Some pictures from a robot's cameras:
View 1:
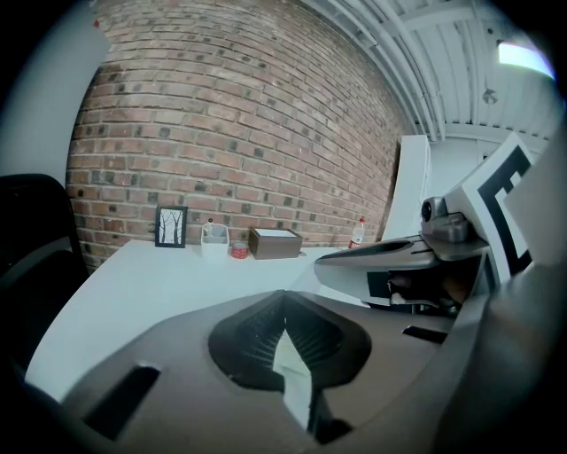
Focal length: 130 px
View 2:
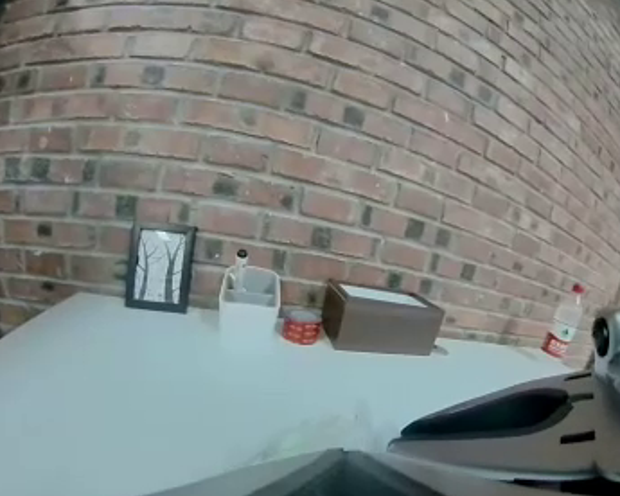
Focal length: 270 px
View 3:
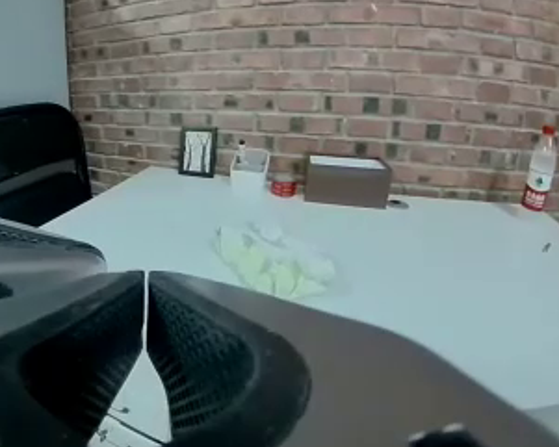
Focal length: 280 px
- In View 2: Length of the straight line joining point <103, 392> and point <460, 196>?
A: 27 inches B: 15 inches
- A
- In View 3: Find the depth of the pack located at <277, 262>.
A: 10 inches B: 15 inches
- B
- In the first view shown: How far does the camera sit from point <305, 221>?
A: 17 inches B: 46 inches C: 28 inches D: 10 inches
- C
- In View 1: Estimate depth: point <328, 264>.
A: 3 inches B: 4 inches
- B
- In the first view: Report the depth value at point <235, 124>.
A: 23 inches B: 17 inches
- B
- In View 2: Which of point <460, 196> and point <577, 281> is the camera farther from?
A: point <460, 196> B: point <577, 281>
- B
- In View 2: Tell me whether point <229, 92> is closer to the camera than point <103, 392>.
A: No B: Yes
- A
